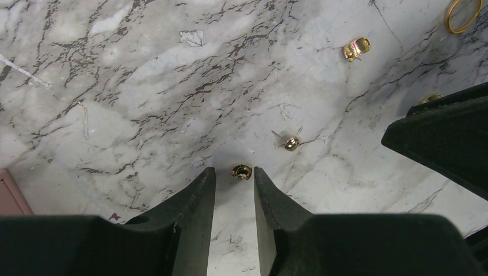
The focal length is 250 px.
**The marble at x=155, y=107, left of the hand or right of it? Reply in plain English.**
Going by the photo, left.

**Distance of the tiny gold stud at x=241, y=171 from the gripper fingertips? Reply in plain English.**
roughly 0.7 cm

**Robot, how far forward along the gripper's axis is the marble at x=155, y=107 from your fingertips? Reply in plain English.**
Approx. 1.7 cm.

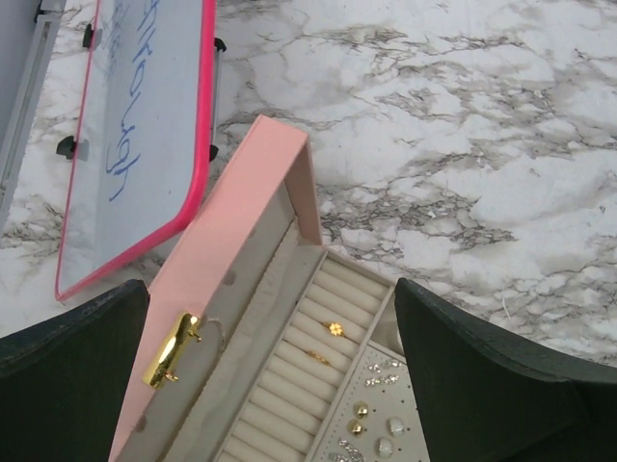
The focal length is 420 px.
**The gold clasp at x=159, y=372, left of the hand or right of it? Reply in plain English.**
Going by the photo, left.

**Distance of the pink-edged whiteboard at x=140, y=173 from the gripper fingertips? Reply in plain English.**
roughly 13.5 cm

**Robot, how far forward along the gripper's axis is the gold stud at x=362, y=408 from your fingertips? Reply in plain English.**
Approx. 2.3 cm.

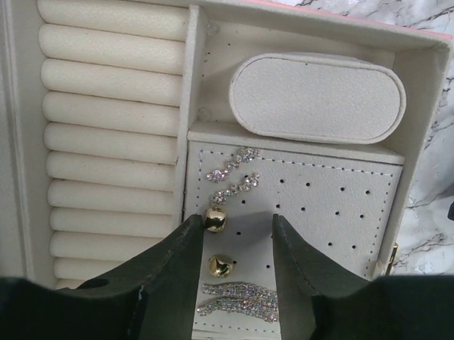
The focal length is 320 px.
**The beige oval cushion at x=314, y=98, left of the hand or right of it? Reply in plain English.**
Going by the photo, right.

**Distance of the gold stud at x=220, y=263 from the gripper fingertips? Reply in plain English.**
roughly 2.5 cm

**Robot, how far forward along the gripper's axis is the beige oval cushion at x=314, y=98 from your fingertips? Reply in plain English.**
Approx. 2.5 cm.

